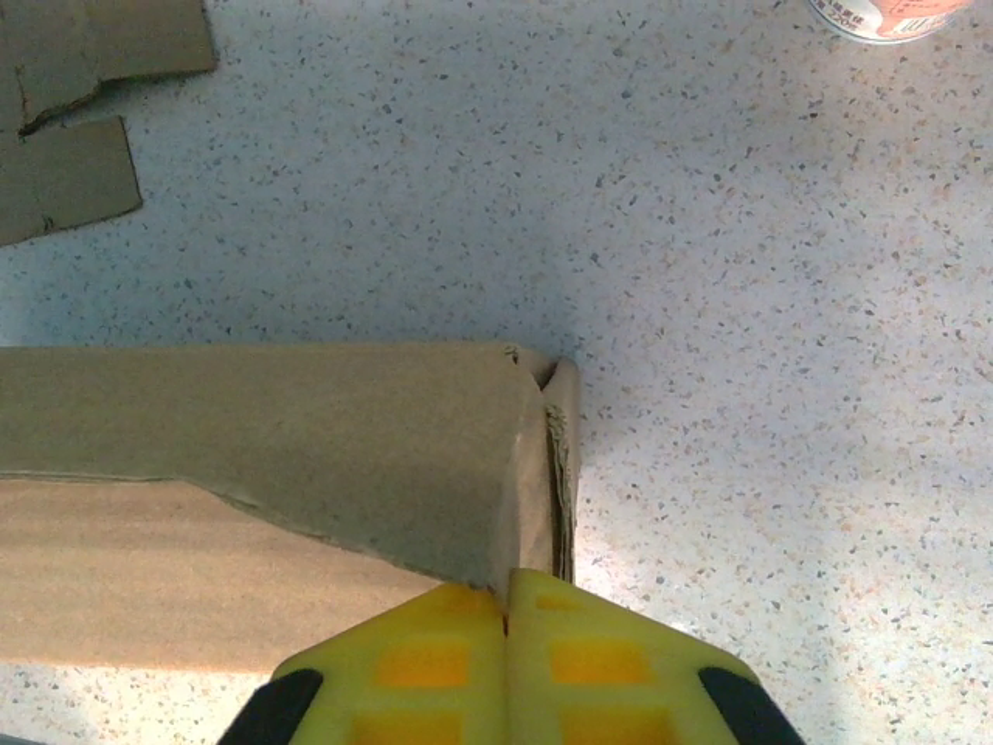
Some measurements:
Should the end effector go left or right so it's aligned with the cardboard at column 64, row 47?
left

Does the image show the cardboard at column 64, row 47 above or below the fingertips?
above

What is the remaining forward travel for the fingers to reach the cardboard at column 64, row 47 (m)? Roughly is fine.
around 0.23 meters

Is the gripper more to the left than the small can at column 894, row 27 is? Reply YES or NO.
YES

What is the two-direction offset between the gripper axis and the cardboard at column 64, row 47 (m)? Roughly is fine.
0.19 meters left; 0.09 meters up

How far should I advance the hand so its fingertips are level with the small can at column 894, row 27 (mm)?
around 188 millimeters

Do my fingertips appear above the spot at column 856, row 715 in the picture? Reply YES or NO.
YES

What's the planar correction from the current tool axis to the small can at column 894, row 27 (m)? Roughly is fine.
0.14 meters right; 0.09 meters up

